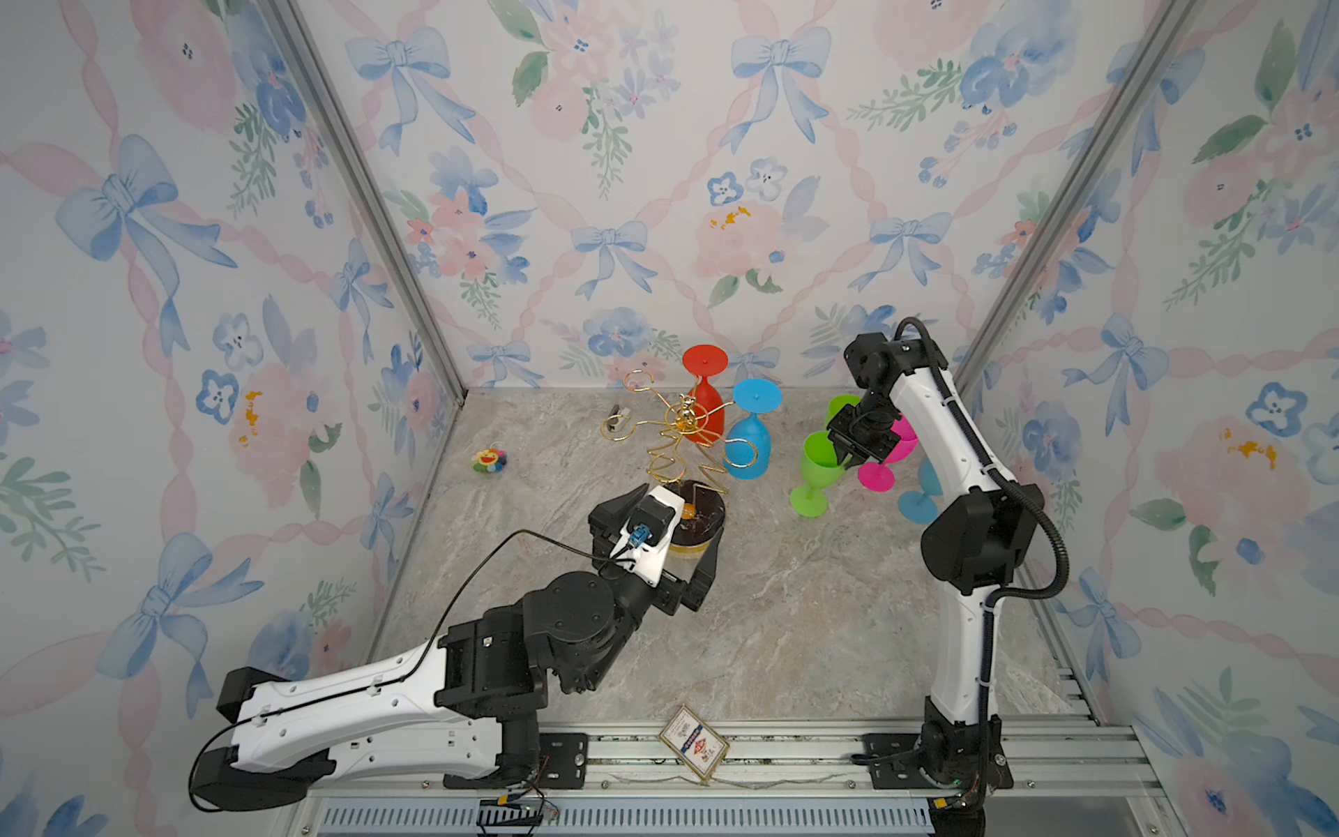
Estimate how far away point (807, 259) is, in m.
1.016
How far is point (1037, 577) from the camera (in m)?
1.000
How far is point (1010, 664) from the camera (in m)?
0.851
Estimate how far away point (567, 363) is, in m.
1.210
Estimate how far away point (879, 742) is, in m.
0.771
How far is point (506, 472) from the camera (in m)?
1.087
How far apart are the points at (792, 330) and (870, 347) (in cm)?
39.0
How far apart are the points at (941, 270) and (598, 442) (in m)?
0.782
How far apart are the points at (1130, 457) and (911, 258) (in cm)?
50.0
